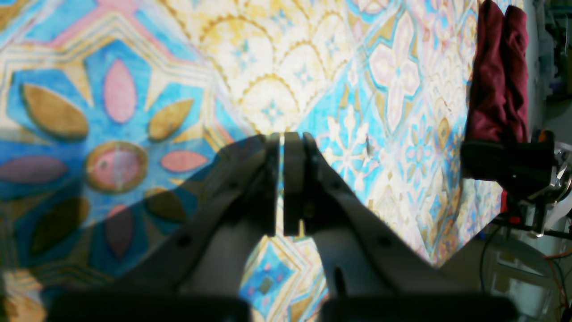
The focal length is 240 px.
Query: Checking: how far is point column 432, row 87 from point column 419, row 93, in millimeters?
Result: ~31 mm
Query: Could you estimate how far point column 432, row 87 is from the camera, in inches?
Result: ~9.5 in
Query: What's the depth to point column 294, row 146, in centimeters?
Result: ~9.9 cm
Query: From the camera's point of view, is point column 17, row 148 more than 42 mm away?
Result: yes
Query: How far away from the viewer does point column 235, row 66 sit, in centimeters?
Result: ~10.1 cm
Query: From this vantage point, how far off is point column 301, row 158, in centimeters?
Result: ~9.5 cm
